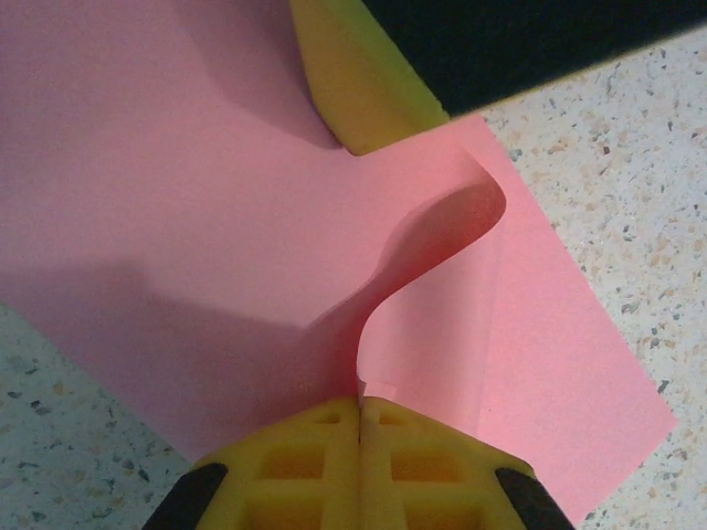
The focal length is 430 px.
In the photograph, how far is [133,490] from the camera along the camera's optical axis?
92mm

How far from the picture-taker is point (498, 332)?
0.110 meters

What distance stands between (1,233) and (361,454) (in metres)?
0.078

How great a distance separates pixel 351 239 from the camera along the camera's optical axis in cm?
9.8

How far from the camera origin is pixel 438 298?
102 millimetres

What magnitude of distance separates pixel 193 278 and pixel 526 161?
0.083 meters

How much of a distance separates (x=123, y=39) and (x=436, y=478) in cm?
10.0

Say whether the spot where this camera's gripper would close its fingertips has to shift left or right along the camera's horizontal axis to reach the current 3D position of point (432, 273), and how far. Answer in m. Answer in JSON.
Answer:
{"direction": "right", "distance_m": 0.017}

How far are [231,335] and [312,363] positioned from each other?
0.019m

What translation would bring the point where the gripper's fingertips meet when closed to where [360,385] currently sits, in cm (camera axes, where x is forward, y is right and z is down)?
(0.6, 0.0, -0.6)

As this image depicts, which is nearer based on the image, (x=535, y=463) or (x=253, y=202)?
(x=253, y=202)

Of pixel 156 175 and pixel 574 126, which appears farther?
pixel 574 126

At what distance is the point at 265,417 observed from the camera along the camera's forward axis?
9.7 cm

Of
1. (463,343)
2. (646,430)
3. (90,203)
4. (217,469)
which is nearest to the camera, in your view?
(217,469)

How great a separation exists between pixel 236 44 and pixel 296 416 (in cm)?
7.5

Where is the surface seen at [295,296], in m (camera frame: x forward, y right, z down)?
(0.096, -0.013, 0.007)

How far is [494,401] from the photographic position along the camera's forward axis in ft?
0.367

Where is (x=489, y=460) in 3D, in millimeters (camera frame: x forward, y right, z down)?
(65, 21, 30)

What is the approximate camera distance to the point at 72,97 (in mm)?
81

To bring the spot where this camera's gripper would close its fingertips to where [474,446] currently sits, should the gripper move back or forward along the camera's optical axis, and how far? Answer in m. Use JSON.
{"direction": "back", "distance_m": 0.023}

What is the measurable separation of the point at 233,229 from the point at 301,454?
0.047m

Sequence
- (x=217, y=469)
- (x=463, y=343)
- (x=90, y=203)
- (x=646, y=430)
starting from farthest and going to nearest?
(x=646, y=430), (x=463, y=343), (x=90, y=203), (x=217, y=469)

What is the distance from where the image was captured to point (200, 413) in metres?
0.093

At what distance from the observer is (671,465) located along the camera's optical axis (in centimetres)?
13.0

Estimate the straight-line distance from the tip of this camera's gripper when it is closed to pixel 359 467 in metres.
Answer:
0.029

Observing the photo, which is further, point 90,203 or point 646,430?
point 646,430

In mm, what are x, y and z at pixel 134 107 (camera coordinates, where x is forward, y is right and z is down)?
(84, -43, -31)
